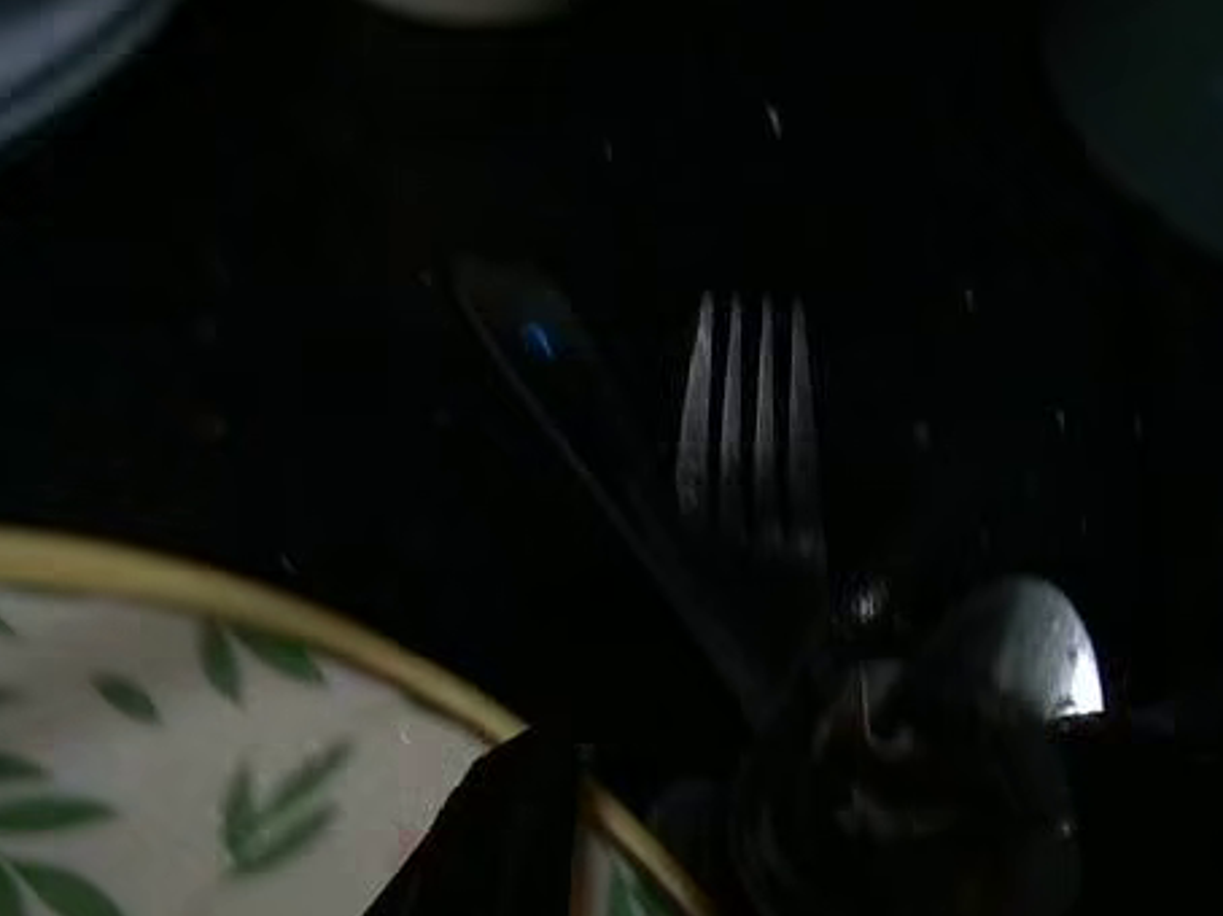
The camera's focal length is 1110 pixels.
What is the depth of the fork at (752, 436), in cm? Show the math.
Physical size ≈ 2.2 cm
Edge pixels: (680, 436), (817, 436)
Size in pixels = 817 − 680 = 137 px
Depth = focal length × physical size / size in pixels = 1110 × 2.2 / 137 = 17.8 cm
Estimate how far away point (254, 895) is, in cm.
11.1
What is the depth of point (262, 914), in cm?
11.0
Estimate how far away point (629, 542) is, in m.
0.16
